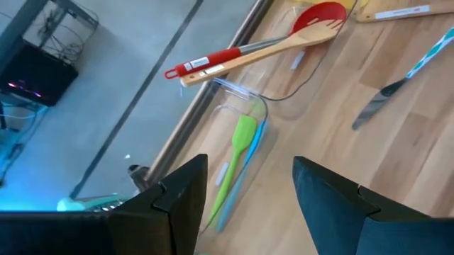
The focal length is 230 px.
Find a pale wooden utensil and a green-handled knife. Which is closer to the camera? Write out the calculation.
Pale wooden utensil: at (316, 34), depth ≈ 39.6 cm
Green-handled knife: at (381, 96), depth ≈ 35.6 cm
Depths: 35.6 < 39.6
Closer: green-handled knife
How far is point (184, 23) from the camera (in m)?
1.956
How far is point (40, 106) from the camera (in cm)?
250.3
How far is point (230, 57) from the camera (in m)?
0.377
